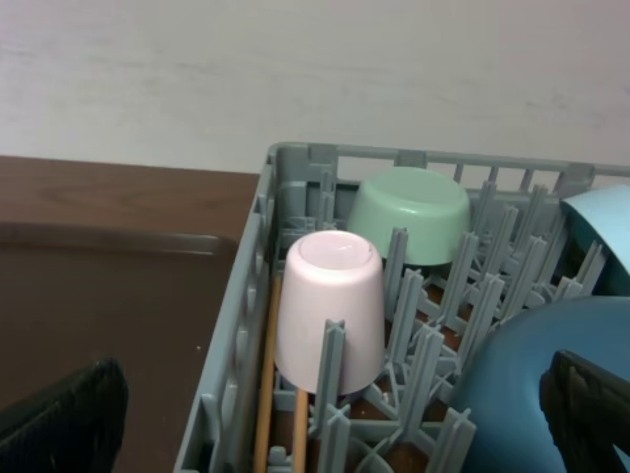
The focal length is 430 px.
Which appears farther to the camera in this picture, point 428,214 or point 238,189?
point 238,189

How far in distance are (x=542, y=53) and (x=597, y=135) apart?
0.15 m

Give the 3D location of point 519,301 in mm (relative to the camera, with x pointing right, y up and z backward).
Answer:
(168, -53, -344)

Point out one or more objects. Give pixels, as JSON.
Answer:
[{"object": "dishwasher rack", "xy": [240, 355]}]

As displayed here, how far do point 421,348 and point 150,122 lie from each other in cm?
51.0

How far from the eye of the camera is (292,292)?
0.25 m

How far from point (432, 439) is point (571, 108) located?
51.2cm

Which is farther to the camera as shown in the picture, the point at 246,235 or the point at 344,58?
the point at 344,58

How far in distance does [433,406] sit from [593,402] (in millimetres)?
220

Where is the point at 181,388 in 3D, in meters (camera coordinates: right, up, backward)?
(-0.091, -0.104, -0.293)

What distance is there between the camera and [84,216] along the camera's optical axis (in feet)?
1.61

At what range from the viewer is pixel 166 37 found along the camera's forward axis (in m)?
0.54

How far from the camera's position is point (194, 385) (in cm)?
29.6

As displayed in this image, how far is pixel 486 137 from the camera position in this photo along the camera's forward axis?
589 mm

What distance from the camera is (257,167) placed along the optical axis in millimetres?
620

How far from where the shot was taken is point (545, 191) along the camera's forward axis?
413 mm

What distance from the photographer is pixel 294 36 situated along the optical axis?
0.53 metres

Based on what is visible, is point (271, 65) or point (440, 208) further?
point (271, 65)
